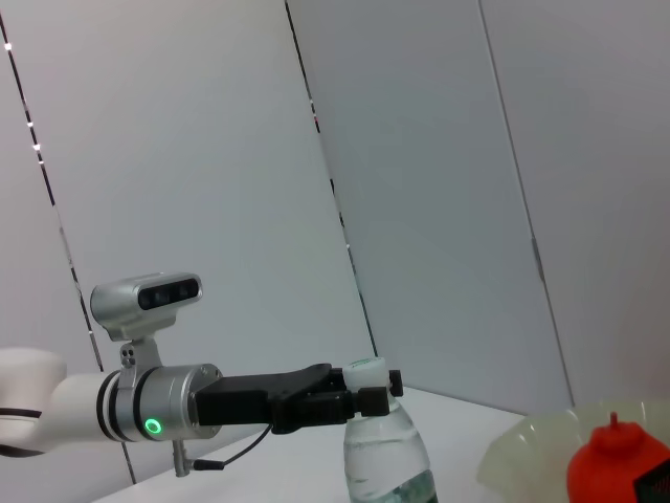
How much further from the lens than the spot seen at (618, 473) is the fruit plate seen at (523, 452) (mm)? I'd say 84 millimeters.
Compared with pixel (464, 220), is the bottle seen at (389, 454) farther from the camera? Yes or no? no
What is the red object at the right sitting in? A pale bowl or plate
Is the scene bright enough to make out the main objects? Yes, the lighting is even and the main objects are clearly visible.
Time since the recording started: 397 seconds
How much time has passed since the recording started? 397 seconds
What's the range from the camera to pixel (175, 133) (mm)? It's roughly 913 millimeters from the lens.
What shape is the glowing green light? A ring
Please report the distance between the lens and pixel (239, 449). (in mm) Pixel (239, 449) sits about 900 millimeters away.
